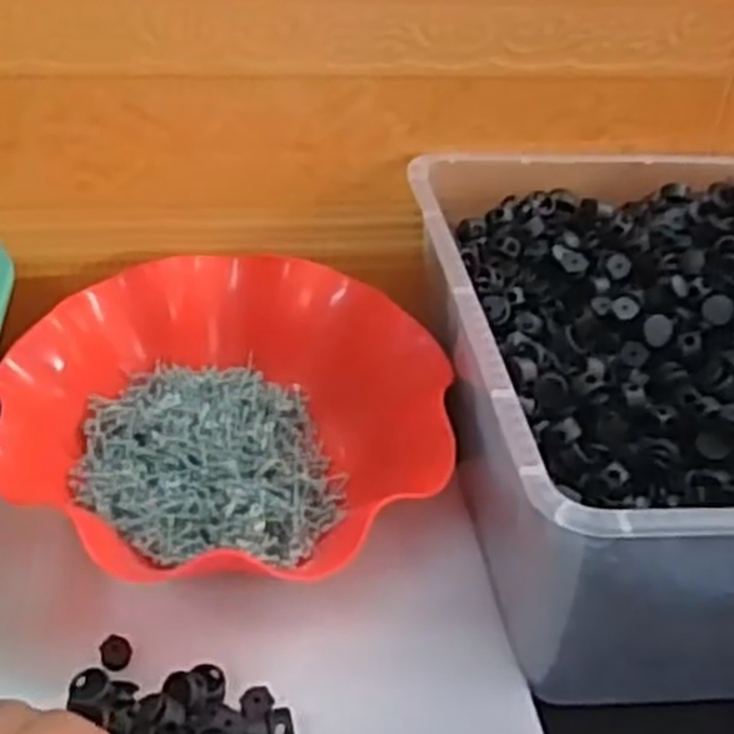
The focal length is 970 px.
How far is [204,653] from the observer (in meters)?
0.440

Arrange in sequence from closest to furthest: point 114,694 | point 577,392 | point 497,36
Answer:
1. point 114,694
2. point 577,392
3. point 497,36

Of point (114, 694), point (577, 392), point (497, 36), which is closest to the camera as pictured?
point (114, 694)

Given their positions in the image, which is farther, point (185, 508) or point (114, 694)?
point (185, 508)

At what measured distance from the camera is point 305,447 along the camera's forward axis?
54.3 cm

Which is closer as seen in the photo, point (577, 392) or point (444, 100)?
point (577, 392)

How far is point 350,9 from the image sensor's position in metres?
0.524

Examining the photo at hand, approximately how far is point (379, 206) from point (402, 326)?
0.297 feet

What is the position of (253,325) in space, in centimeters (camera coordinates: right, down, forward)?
(-6.8, -2.5, 57.2)

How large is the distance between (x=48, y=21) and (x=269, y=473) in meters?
0.269

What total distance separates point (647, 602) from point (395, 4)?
33.3 cm

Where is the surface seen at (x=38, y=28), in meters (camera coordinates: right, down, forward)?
(-0.177, -0.183, 0.500)

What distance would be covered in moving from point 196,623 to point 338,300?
20.2 centimetres

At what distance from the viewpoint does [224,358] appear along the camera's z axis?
57.2 centimetres

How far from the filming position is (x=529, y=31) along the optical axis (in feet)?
1.780

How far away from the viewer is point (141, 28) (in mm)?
512

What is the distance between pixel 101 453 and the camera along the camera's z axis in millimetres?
513

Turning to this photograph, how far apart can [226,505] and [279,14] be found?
266 mm

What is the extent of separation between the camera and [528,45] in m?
0.547

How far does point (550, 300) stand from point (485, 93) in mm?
130

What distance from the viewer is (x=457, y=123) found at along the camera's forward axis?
1.866ft

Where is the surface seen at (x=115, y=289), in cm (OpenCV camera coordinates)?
(-14.7, -4.5, 55.5)
